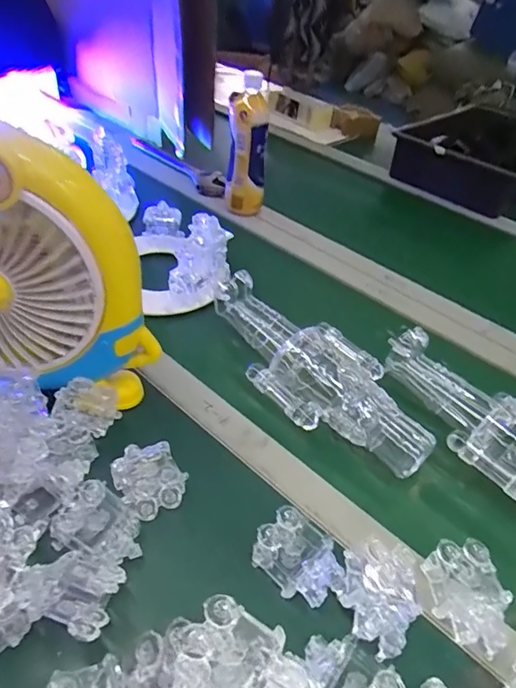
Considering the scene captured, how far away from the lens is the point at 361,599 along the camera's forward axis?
0.376 m

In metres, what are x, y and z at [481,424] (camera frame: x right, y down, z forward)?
(0.217, 0.079, 0.482)

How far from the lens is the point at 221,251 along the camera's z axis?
0.645m

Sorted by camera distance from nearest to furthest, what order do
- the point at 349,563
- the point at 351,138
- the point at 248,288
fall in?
the point at 349,563 → the point at 248,288 → the point at 351,138

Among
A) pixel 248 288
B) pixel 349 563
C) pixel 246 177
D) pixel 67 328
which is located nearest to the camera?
pixel 349 563

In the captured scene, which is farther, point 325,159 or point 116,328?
point 325,159

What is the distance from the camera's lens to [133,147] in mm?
1025

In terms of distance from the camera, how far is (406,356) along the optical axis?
0.529 meters

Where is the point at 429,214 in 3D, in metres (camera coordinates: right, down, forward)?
(0.379, -0.285, 1.092)

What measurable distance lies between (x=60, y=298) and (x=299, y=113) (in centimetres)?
93.3

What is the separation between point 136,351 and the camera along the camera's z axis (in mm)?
499

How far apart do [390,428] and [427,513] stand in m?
0.109

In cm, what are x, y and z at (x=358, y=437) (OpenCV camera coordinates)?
(10.2, 9.5, 50.1)

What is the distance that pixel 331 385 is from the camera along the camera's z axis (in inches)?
20.11

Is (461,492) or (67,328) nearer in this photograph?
(67,328)

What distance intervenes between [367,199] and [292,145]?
19.9 cm

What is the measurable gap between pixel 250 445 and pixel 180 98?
0.612 m

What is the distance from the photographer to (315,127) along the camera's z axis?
47.21 inches

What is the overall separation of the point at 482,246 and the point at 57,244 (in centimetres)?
100.5

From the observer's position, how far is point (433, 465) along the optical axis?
1.671 feet

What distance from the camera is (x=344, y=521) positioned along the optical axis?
17.51 inches

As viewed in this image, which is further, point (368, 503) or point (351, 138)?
point (351, 138)
